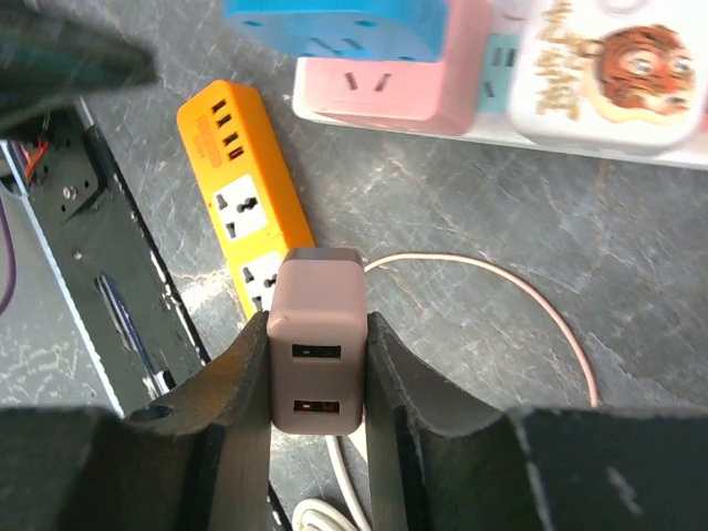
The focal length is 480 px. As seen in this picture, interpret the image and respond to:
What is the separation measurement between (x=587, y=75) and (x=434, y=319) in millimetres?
159

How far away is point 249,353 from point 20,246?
46.1cm

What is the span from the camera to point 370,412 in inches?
4.56

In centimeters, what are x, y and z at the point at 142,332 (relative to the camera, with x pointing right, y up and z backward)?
(-17.9, -5.6, -39.2)

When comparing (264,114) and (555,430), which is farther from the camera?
(264,114)

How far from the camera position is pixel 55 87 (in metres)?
0.10

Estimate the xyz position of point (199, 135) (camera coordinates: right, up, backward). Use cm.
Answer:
(-9.8, 8.2, -29.8)

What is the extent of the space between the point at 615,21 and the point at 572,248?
12.1cm

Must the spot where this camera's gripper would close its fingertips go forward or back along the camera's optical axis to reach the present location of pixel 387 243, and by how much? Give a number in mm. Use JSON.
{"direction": "forward", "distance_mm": 139}

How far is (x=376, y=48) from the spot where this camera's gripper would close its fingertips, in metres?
0.09

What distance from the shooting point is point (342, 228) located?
29.9cm

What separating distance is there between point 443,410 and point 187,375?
0.34 m

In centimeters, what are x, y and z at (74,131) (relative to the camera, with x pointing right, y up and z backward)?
(-23.1, 11.1, -38.0)

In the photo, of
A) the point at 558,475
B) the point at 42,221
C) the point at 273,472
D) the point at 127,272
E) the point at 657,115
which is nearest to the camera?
the point at 558,475

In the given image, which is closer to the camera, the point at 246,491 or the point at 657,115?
the point at 246,491

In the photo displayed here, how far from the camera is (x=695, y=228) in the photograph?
22.4 cm

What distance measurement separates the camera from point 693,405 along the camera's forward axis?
0.768ft

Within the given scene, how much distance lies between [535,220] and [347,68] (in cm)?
12.7

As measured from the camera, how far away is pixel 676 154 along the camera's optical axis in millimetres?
198

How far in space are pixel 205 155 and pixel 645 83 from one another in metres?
0.24

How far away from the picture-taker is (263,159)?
0.29 meters

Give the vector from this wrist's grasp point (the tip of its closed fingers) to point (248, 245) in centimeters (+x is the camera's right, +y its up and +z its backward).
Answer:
(-5.5, 3.0, -14.5)

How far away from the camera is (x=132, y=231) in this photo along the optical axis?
14.94 inches

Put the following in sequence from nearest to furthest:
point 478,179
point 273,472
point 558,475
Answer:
point 558,475
point 478,179
point 273,472

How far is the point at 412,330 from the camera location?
289mm

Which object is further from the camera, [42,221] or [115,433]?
[42,221]

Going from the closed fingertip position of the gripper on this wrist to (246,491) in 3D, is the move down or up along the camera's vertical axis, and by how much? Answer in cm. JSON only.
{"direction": "down", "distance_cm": 2.2}
